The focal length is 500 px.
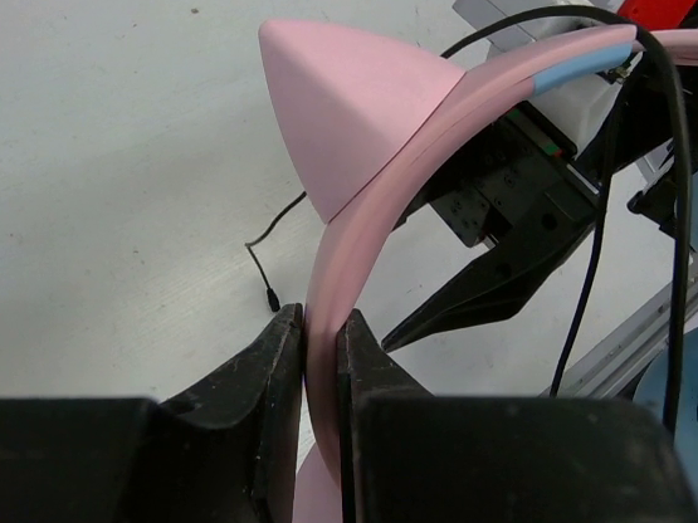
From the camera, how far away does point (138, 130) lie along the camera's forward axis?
0.411 meters

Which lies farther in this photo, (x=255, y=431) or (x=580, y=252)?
(x=580, y=252)

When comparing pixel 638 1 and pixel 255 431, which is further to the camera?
pixel 638 1

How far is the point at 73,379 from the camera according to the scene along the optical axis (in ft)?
1.185

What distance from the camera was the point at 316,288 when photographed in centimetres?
12.0

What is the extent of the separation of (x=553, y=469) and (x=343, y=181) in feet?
0.293

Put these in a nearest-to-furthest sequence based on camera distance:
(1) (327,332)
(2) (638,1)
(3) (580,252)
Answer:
(1) (327,332), (2) (638,1), (3) (580,252)

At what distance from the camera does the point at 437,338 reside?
46.3 centimetres

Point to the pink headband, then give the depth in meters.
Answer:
(364, 208), 0.111 meters

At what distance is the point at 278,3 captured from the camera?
18.78 inches

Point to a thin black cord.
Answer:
(682,208)

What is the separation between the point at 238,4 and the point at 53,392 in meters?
0.374

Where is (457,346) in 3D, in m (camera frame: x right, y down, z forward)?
(0.102, 0.080, 0.468)

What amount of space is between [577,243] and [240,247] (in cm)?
28.3

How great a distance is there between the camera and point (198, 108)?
431 millimetres

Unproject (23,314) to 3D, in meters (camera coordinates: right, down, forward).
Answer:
(-0.241, 0.040, 0.358)

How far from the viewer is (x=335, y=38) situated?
0.374 feet

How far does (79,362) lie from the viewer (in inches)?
14.35

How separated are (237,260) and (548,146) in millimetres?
282
